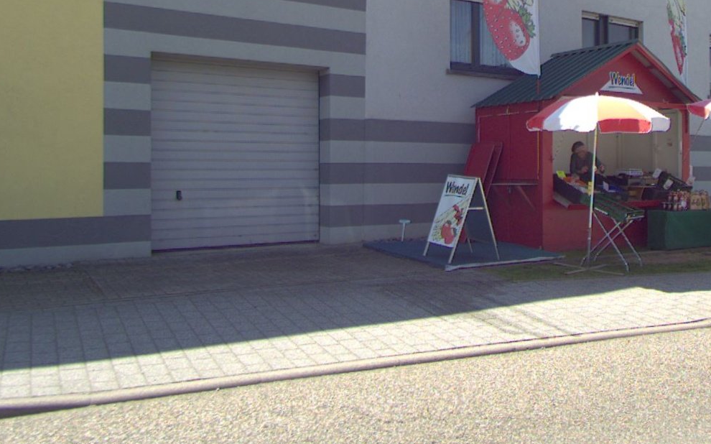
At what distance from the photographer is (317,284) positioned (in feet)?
23.5

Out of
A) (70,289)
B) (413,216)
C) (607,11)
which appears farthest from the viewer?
(607,11)

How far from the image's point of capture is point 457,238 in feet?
33.5

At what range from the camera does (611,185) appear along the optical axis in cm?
1024

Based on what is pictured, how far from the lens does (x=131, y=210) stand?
352 inches

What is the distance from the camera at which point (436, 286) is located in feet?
24.0

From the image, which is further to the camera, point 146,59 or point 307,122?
point 307,122

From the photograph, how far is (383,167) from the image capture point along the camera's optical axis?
1057 cm

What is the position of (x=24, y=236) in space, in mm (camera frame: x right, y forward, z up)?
(-3687, 8380, -131)

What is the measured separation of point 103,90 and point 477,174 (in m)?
5.14

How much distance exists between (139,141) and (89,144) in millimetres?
564

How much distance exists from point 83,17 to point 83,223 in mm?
2321

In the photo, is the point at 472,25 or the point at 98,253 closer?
the point at 98,253

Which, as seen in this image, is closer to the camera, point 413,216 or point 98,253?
point 98,253

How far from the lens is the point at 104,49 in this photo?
8.63 meters

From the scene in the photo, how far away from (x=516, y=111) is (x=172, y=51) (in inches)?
186

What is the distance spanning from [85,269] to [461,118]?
19.8 ft

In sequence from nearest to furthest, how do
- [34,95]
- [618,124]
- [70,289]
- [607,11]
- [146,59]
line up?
[70,289], [618,124], [34,95], [146,59], [607,11]

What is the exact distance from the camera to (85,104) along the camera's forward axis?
859 cm

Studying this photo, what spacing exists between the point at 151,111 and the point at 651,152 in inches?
320

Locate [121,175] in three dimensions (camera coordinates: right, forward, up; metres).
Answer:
(-2.80, 8.85, 0.55)

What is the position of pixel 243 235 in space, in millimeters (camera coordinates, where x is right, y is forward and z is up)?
(-1531, 10030, -159)

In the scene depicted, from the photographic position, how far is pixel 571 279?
25.3ft
